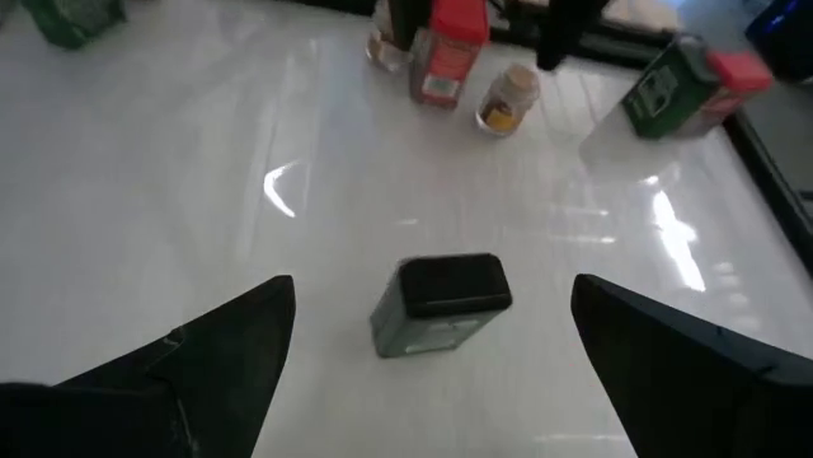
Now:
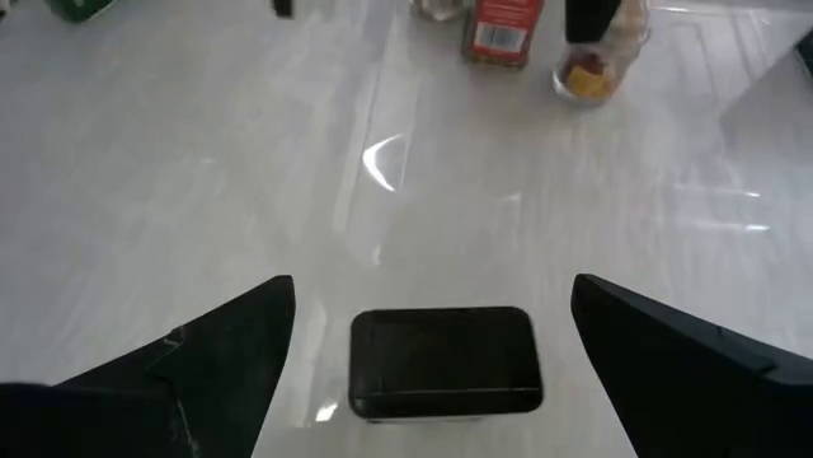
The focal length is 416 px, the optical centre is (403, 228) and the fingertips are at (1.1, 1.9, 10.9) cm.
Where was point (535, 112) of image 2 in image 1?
[460, 143]
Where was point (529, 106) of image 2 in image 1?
[456, 138]
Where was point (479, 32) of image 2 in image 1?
[427, 82]
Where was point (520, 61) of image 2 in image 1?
[453, 105]
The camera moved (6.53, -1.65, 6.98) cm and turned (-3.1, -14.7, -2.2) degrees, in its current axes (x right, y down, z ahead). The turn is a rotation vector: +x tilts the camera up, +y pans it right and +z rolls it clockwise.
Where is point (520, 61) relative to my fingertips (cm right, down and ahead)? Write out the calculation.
In image 1: (453, 105)
Lens distortion: small
With the camera's turn undone = (453, 105) rotated by (3.1, 14.7, 2.2) degrees = (575, 75)
Shift in x = 575 - 520 = 55 px
Pixels from centre = 575 - 403 = 172 px
Depth = (focal length × move right - pixels from centre × move ahead) / shift = (416 × 6.53 - 172 × 6.98) / 55 = (2716.48 - 1200.56) / 55 = 1515.92 / 55 = 27.6 cm
Right of the camera = (x - centre x) × depth / focal length = (520 - 403) × 27.6 / 416 = 7.8 cm
Down from the camera = (y - centre y) × depth / focal length = (61 - 228) × 27.6 / 416 = -11.1 cm
From the fingertips = (right, down, depth) - fingertips = (7.8, -11.1, 27.6) - (1.1, 1.9, 10.9) = (6.7, -13.0, 16.7) cm
Would the fingertips close on that exact spot? no
